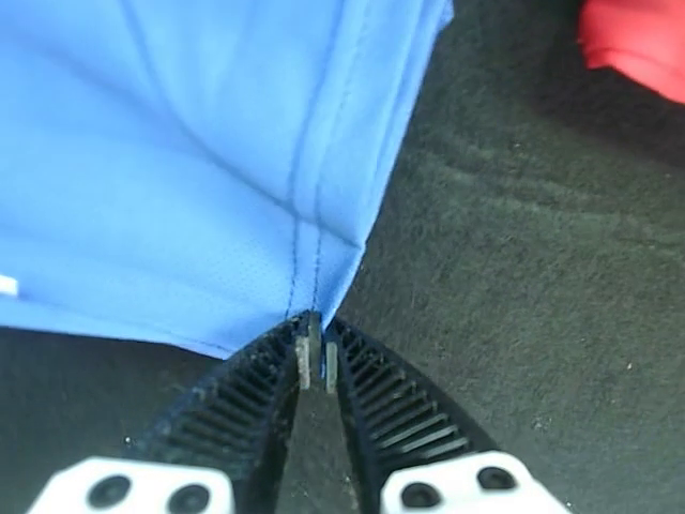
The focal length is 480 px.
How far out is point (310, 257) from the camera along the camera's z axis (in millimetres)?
142

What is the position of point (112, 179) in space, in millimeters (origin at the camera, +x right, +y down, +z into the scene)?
(-62, -19, 134)

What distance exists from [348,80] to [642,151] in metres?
0.09

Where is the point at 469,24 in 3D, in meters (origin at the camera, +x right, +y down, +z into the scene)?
(0.034, -0.059, 0.127)

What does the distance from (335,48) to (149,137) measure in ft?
0.18

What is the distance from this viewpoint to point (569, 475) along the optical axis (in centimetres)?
18.3

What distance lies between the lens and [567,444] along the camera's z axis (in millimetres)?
177

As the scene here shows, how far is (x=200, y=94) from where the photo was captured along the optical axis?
124 millimetres

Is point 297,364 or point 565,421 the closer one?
point 297,364

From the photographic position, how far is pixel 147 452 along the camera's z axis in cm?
8.4

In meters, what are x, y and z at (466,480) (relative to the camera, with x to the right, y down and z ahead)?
(0.020, 0.036, 0.077)

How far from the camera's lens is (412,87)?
0.12m

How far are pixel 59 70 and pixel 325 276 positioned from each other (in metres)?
0.09

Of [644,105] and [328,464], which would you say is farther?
[328,464]

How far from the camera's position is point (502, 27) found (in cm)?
12.7

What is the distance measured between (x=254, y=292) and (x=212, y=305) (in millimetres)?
14

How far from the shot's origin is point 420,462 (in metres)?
0.08

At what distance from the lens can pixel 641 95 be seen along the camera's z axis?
0.432ft

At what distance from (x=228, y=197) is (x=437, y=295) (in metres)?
0.07

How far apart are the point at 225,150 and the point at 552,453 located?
15.6cm
